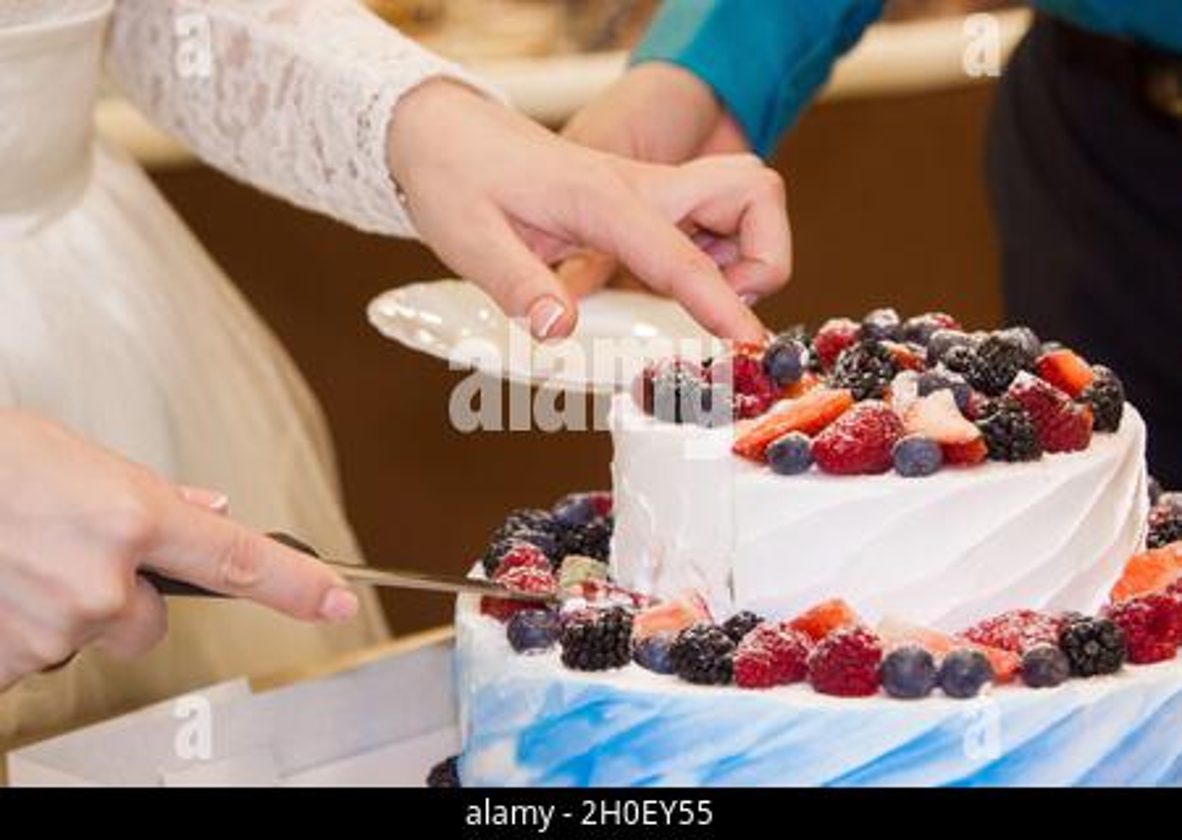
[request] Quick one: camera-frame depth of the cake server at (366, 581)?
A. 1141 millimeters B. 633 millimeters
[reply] A
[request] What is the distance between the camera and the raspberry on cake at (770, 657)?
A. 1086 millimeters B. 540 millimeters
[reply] A
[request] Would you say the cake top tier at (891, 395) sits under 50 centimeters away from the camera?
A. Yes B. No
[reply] B
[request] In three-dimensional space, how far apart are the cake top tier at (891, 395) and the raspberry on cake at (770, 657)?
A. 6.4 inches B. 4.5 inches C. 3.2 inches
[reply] B
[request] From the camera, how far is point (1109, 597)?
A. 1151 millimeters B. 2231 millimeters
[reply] A
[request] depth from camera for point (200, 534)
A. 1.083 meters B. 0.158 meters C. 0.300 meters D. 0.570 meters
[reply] A
